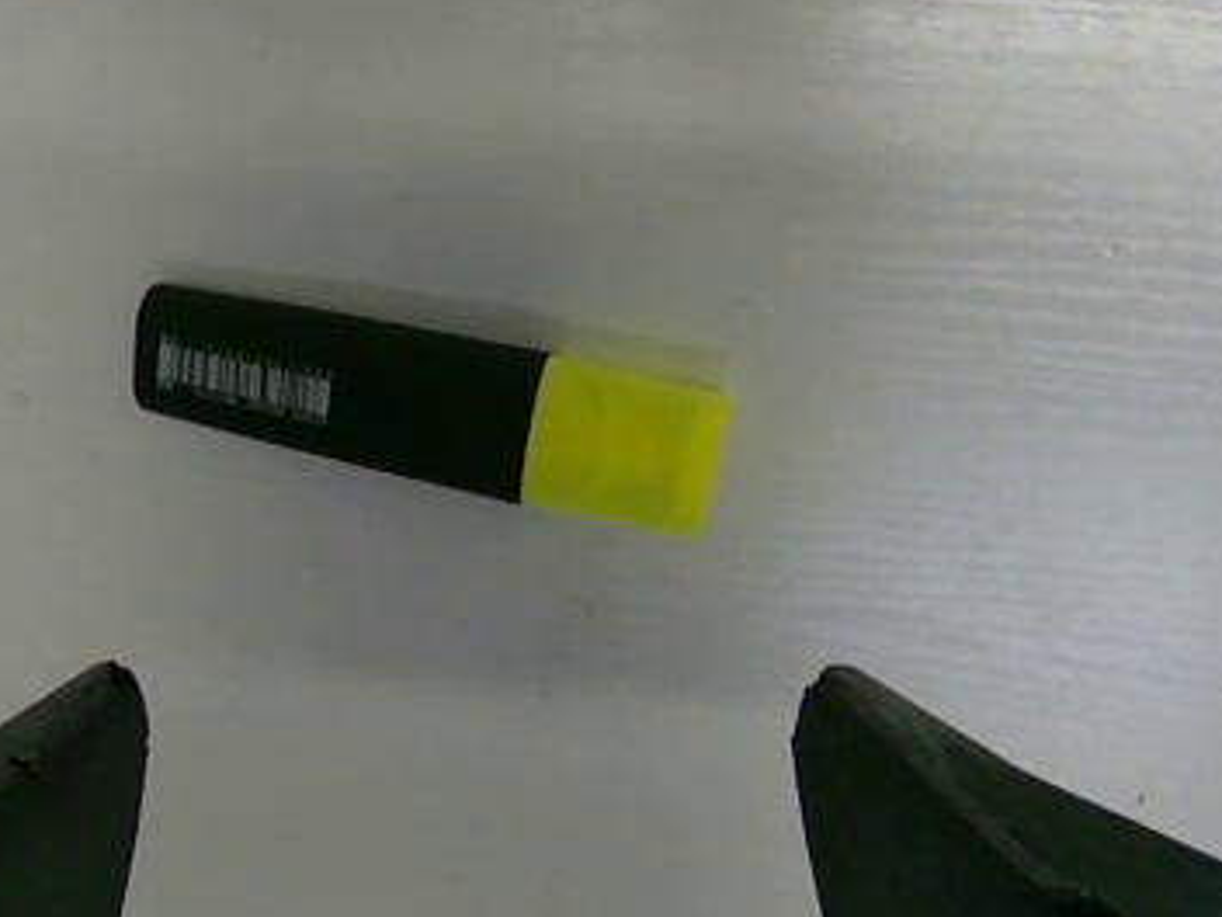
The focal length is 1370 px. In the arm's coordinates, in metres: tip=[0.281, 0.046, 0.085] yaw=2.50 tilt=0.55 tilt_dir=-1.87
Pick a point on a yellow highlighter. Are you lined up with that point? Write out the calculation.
Yellow highlighter: pixel (519, 425)
Where the gripper would land: (575, 453)
Offset right in the picture ≈ -0.010 m
Offset up in the picture ≈ 0.005 m
Picture right, in the arm's axes = (cos(yaw), sin(yaw)) = (cos(2.50), sin(2.50)) = (-0.801, 0.598)
Picture up, in the arm's axes = (-sin(yaw), cos(yaw)) = (-0.598, -0.801)
Move = offset right * picture right + offset up * picture up = -0.010 * (-0.801, 0.598) + 0.005 * (-0.598, -0.801) = (0.005, -0.010) m
Target = tip + move = (0.281, 0.046) + (0.005, -0.010) = (0.286, 0.036) m
Distance to move = sqrt(0.005^2 + (-0.010)^2) = 0.011 m
Lined up (within 0.02 m)? 0.011 < 0.02, so yes
